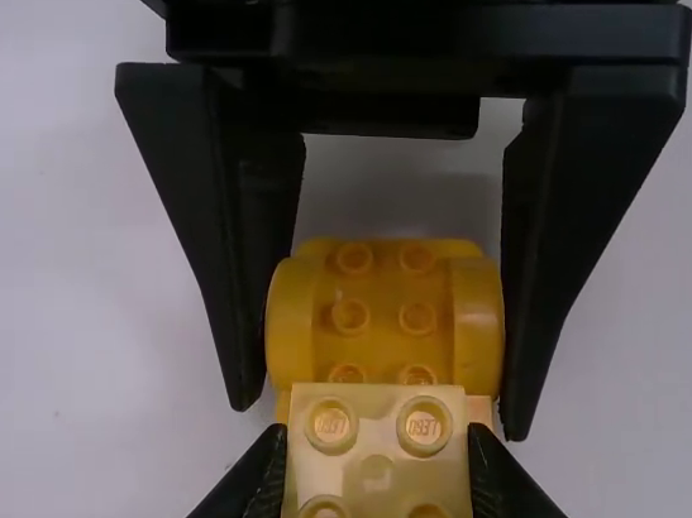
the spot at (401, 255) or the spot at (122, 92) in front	the spot at (122, 92)
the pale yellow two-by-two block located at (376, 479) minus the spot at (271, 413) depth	-5.2cm
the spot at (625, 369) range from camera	13.1cm
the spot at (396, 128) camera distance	12.9cm
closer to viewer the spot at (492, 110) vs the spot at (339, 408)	the spot at (339, 408)
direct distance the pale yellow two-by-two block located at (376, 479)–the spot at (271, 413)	5.8cm
